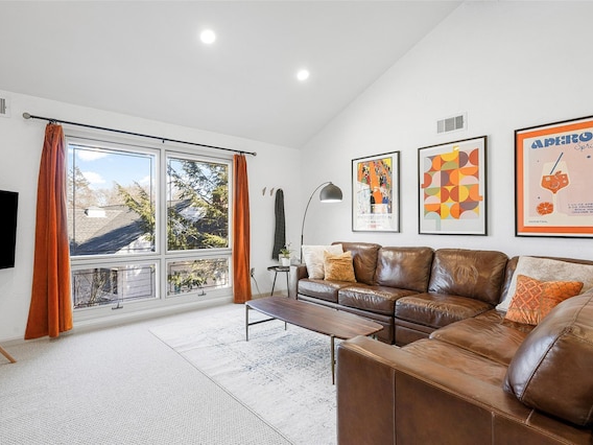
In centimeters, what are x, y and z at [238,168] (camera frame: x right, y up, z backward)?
(-88, 82, -478)

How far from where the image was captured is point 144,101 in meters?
3.73

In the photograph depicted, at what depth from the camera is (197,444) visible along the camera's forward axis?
1.73 m

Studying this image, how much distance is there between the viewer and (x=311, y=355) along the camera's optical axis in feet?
9.41

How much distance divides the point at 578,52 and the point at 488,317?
245 centimetres

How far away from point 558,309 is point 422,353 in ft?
2.61

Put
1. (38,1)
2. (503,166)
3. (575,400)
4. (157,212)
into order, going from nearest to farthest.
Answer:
(575,400) < (38,1) < (503,166) < (157,212)

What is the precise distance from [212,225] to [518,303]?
3.79m

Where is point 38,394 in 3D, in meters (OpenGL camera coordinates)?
(-1.85, -1.23, -2.22)

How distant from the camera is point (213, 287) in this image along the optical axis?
4.69 metres

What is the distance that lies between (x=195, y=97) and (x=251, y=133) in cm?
111

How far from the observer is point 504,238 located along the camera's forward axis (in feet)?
10.8

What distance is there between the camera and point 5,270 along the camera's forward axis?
3.06m

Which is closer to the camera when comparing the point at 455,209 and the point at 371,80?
the point at 455,209

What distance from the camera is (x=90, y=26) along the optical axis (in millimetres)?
2810

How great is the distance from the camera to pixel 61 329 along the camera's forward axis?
328 centimetres

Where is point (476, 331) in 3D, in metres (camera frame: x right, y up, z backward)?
(1.21, -0.73, -2.15)

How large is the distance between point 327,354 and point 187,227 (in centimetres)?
266

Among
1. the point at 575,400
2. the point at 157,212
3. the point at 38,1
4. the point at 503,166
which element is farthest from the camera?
the point at 157,212

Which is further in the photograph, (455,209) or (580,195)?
(455,209)

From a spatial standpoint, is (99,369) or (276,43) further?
(276,43)

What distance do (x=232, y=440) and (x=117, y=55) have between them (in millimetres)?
3501

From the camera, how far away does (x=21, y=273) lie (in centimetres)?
314
